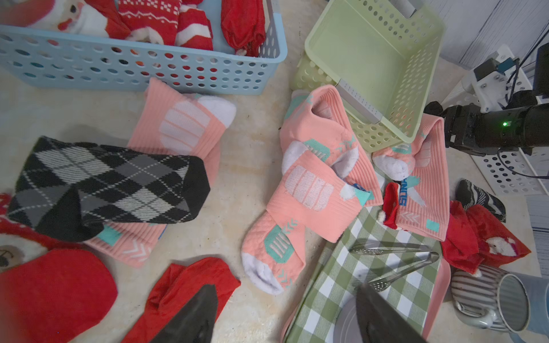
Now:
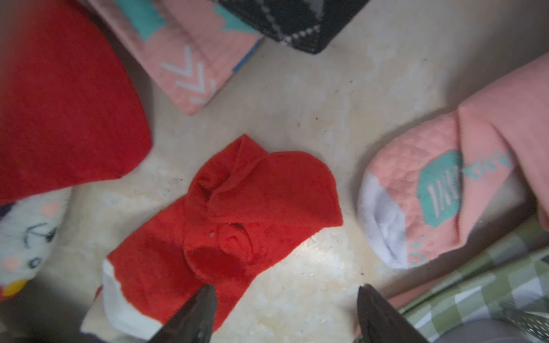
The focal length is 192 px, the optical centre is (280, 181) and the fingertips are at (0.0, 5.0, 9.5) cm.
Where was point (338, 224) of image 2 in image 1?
[239, 285]
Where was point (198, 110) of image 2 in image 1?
[143, 263]
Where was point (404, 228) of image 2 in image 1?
[270, 270]
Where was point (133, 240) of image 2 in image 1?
out of view
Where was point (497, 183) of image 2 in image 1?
[302, 230]
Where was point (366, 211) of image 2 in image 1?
[248, 271]
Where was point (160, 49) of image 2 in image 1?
[121, 246]
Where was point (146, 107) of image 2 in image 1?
[112, 274]
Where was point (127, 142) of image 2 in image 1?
[103, 298]
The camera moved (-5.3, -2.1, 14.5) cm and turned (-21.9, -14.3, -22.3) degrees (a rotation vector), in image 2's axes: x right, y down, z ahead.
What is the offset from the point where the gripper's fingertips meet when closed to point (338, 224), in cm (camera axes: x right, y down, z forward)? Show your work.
Match in image 1: (239, 285)
Lens distortion: small
Corrected for the turn = (239, 285) rotated by (21.9, 14.3, 22.3) degrees = (270, 191)
Disparity in x = 270 - 338 = -68 px
Pixels from centre = 270 - 280 = -10 px
Depth = (focal length * move right - pixels from centre * move ahead) / disparity = (192 * (-5.3) - (-10) * 14.5) / (-68) = (-1017.6 - (-145)) / (-68) = -872.6 / (-68) = 12.8 cm
Right of the camera: about 3.9 cm
Down from the camera: about 2.7 cm
Offset = (right, down, depth) - fingertips = (3.9, 2.7, 12.8) - (0.0, 5.0, 9.5) = (3.9, -2.3, 3.3) cm
Between the fingers? no
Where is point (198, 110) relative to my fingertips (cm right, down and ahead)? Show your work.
Match in image 1: (143, 263)
Lens distortion: small, but non-square pixels can throw off triangulation
Depth by eye: about 10.3 cm
Right of the camera: about -4.4 cm
Down from the camera: about -3.6 cm
Offset = (right, down, depth) - fingertips = (-4.4, -3.6, 10.3) - (0.0, 5.0, 9.5) = (-4.4, -8.6, 0.8) cm
Between the fingers? no
